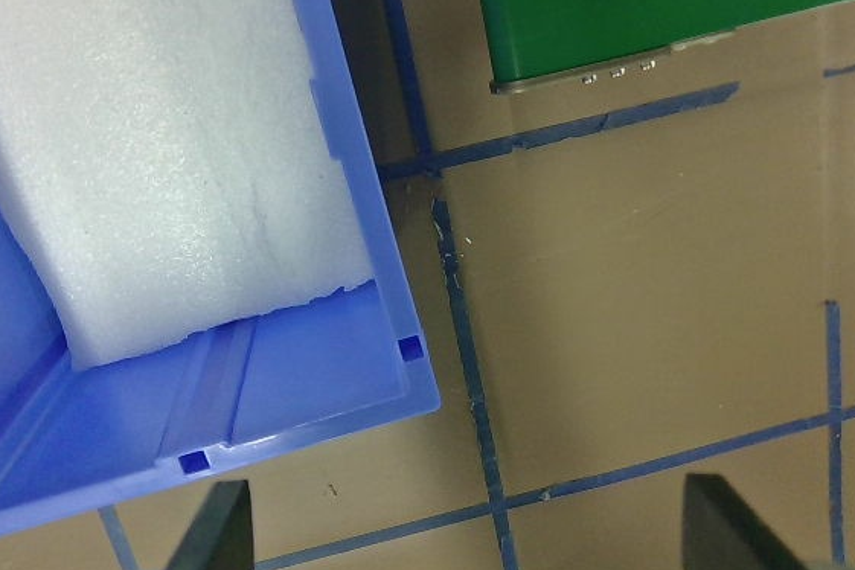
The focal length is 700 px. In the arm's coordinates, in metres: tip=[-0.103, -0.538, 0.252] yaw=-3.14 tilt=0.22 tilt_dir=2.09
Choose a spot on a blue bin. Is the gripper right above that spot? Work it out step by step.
Blue bin: pixel (28, 442)
Where the gripper would land: (406, 304)
Error right in the image ≈ -0.167 m
Error up in the image ≈ -0.077 m
Image right, in the arm's axes = (cos(yaw), sin(yaw)) = (cos(-3.14), sin(-3.14)) = (-1.000, -0.002)
Image up, in the arm's axes = (-sin(yaw), cos(yaw)) = (0.002, -1.000)
Move = error right × image right + error up × image up = -0.167 × (-1.000, -0.002) + (-0.077) × (0.002, -1.000) = (0.167, 0.077) m
New position = tip + move = (-0.103, -0.538) + (0.167, 0.077) = (0.064, -0.461) m
Distance to move = √(0.167² + 0.077²) = 0.184 m
Lined up (within 0.02 m)? 0.184 ≥ 0.02, so no
